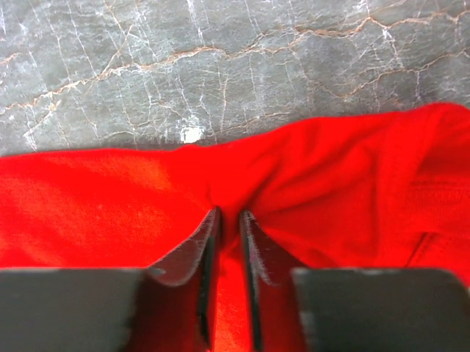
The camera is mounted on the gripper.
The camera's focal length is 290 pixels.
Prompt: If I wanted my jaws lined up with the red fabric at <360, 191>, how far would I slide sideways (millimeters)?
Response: right by 61 millimeters

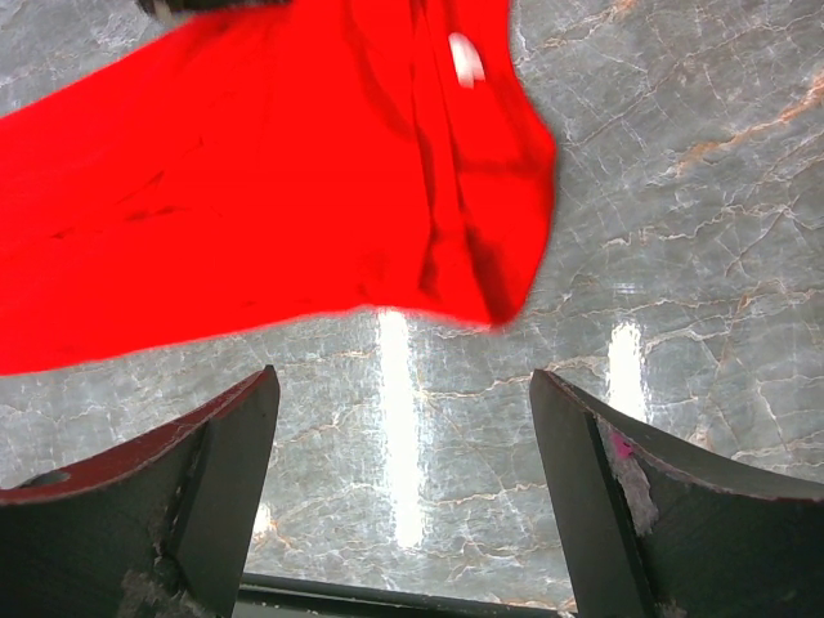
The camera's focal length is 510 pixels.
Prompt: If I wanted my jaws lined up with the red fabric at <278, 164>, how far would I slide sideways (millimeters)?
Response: left by 89 millimeters

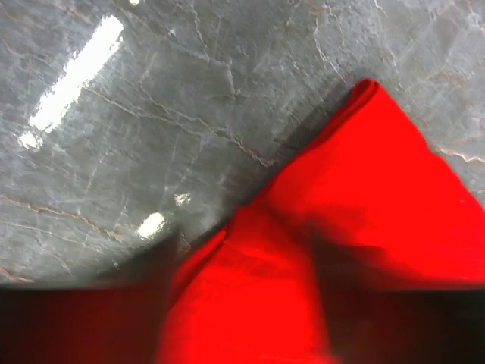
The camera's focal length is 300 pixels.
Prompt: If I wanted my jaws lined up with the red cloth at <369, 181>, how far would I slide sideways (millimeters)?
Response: right by 67 millimeters

